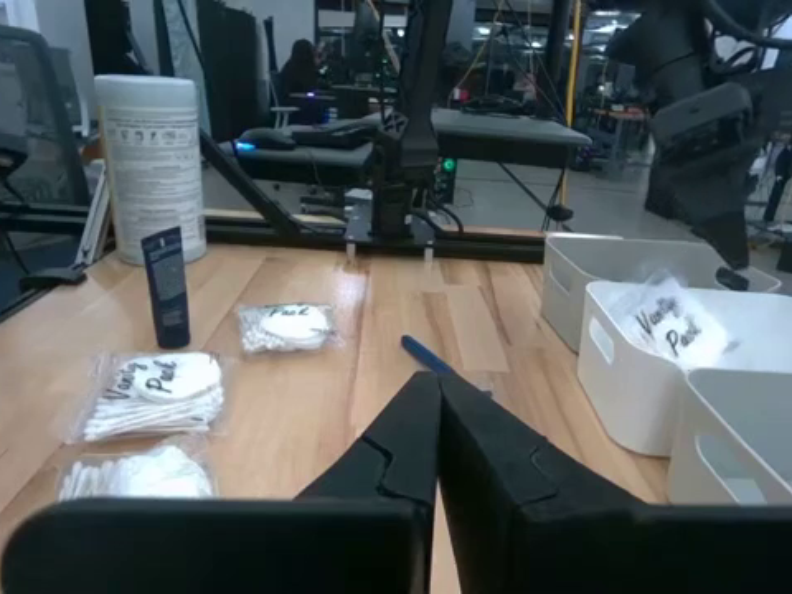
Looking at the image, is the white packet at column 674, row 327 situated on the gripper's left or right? right
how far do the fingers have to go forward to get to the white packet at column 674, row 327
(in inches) 11.7
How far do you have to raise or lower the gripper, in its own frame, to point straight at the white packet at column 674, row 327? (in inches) down: 4.5
